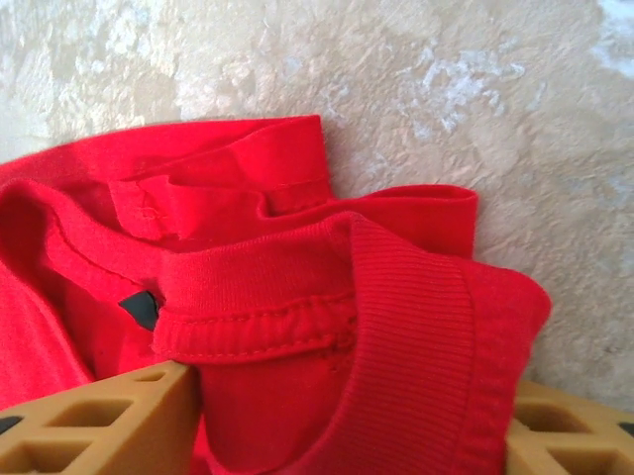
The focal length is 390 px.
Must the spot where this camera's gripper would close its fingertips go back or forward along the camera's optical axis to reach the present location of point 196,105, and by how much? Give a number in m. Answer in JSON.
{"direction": "forward", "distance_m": 0.026}

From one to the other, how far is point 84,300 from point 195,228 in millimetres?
62

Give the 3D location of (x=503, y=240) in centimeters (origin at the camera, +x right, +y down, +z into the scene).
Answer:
(3.9, 0.1, 8.1)

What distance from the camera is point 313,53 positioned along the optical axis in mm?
96

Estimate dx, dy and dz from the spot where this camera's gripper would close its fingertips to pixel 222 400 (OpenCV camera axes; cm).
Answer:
(-2.0, 0.1, -1.2)

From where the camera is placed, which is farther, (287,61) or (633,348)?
(287,61)

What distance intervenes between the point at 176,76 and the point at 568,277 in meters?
0.119

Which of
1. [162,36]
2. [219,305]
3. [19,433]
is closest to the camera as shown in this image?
[19,433]

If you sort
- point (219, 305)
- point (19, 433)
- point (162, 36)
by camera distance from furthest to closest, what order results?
point (162, 36) > point (219, 305) > point (19, 433)

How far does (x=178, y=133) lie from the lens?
11.9cm

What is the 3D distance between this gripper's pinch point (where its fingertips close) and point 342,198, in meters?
0.044

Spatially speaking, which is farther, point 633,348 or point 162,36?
point 162,36

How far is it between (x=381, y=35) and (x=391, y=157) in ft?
0.090

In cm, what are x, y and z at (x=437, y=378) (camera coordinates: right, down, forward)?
(2.0, 2.3, 6.2)

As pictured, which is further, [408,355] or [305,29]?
[305,29]

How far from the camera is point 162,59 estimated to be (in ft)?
0.406

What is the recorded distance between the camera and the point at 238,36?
10.7 centimetres

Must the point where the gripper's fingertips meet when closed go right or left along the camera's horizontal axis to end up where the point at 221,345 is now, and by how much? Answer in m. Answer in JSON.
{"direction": "left", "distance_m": 0.019}

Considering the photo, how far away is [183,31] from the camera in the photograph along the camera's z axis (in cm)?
11.7

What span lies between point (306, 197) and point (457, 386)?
0.054 meters

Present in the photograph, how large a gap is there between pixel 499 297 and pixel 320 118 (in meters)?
0.059

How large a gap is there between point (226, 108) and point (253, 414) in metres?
0.082

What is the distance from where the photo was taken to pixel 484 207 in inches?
3.21

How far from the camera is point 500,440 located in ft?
0.199

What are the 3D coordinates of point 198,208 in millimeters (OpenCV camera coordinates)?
(-32, -7, 108)

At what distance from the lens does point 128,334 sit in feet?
0.425

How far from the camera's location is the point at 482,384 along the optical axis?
61mm
